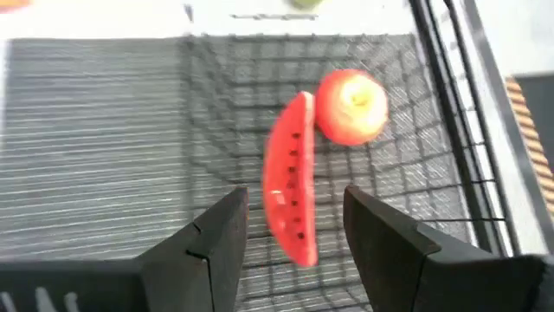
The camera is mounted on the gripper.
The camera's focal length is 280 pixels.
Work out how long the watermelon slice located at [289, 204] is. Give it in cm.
14.1 centimetres.
